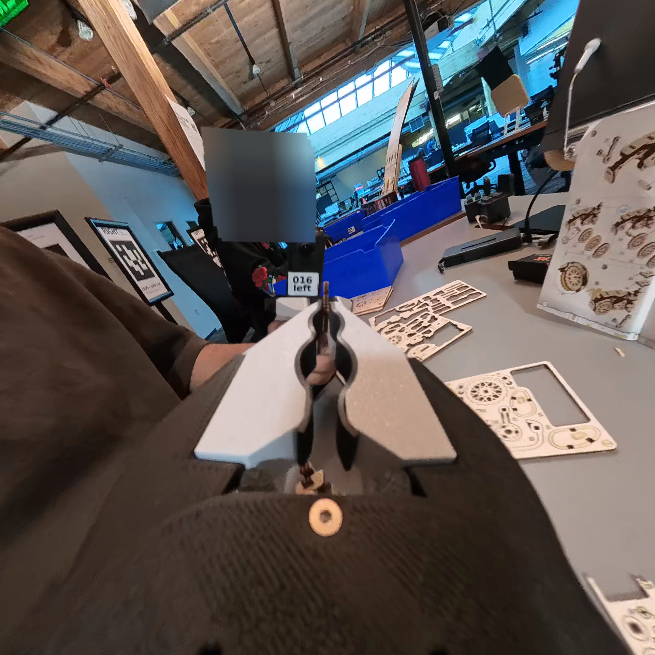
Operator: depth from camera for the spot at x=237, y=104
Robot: Roughly 485.6 centimetres.
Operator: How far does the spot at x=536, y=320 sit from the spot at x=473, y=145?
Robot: Roughly 532.7 centimetres.
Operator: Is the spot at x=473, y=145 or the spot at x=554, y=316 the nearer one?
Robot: The spot at x=554, y=316.
